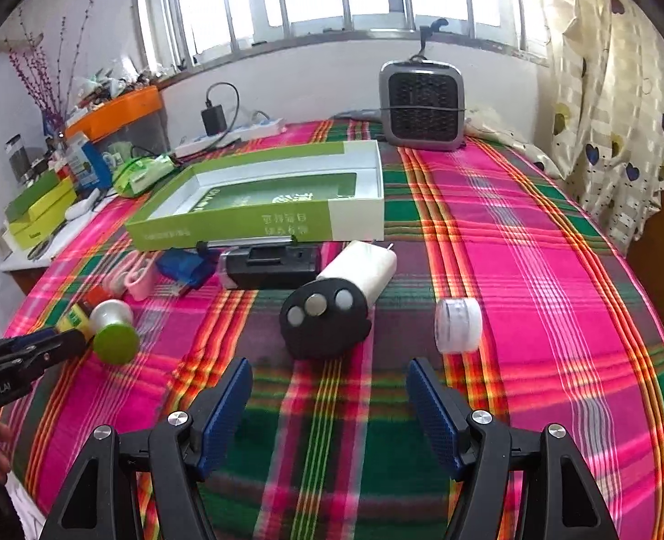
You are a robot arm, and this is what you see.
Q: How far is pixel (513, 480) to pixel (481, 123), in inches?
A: About 21.1 inches
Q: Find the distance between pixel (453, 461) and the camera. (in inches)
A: About 2.3 inches
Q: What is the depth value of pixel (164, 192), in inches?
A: About 10.9 inches
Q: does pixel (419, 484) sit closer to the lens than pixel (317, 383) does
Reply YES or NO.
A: YES
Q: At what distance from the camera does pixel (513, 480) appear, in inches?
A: About 3.0 inches
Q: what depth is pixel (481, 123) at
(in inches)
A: About 16.4 inches
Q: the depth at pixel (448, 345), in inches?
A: About 4.8 inches
